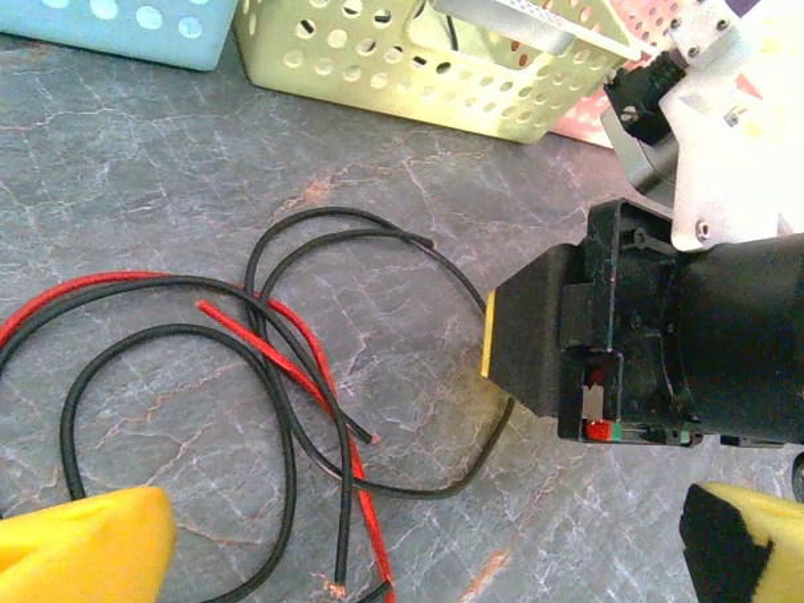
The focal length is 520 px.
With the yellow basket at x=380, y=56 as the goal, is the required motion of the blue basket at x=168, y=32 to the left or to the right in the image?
Right.
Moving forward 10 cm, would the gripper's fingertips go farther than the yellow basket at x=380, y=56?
No.
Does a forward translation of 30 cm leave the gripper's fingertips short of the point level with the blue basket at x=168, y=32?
No.
